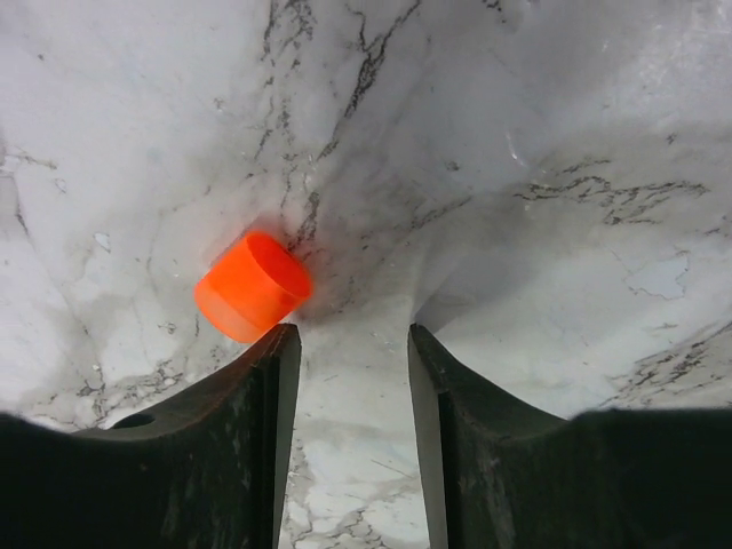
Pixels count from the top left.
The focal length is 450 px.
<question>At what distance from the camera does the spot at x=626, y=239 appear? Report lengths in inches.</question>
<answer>Estimated at 4.6 inches.</answer>
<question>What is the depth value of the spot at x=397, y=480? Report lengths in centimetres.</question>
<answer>21.2 centimetres from the camera.</answer>
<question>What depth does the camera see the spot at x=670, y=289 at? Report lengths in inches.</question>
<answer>About 4.8 inches.</answer>
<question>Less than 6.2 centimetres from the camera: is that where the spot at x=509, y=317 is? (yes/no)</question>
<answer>No.</answer>
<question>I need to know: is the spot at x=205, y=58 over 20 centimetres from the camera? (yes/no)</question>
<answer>No.</answer>
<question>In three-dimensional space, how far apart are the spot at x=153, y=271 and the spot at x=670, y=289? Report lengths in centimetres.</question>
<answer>Best guess: 16.2 centimetres.</answer>
